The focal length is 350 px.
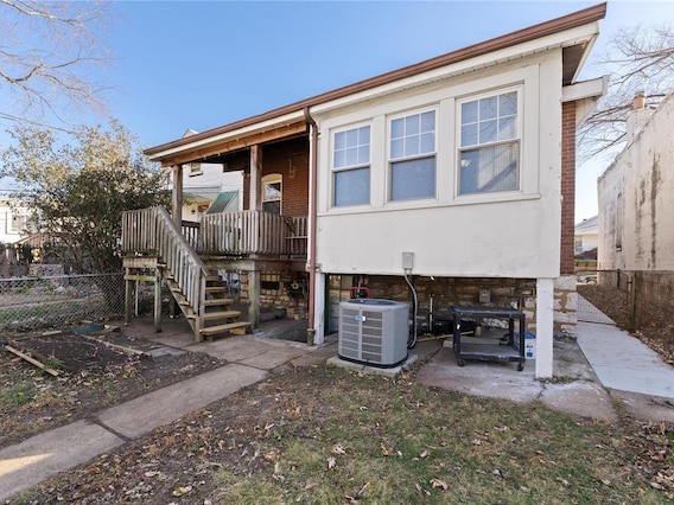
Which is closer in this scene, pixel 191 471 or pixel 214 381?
pixel 191 471

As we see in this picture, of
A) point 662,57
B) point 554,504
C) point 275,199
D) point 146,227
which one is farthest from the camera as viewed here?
point 662,57

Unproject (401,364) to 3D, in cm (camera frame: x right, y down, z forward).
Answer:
(93, 162, 509)

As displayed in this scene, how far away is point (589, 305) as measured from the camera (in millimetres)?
11145

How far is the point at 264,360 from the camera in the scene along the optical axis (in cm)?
556

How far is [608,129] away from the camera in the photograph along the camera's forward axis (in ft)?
61.3

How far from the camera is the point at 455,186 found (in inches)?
208

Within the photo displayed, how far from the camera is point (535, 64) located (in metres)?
4.74

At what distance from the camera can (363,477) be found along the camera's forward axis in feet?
8.49

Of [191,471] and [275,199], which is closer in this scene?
[191,471]

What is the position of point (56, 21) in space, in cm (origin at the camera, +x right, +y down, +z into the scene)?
(-622, -512, 764)

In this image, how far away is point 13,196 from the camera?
880cm

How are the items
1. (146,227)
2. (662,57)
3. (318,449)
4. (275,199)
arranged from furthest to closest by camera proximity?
(662,57) > (275,199) > (146,227) > (318,449)

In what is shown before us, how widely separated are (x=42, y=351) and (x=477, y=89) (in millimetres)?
7968

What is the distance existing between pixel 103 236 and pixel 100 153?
245 cm

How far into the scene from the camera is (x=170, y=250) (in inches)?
289

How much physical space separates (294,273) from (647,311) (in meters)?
9.45

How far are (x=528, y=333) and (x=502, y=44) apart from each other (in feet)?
14.4

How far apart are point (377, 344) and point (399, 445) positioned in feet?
6.23

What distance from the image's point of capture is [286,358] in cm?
570

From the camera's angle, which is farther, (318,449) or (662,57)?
(662,57)

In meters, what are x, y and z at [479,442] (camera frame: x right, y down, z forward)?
(1.26, 1.68, 3.11)

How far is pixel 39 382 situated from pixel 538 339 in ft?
21.7
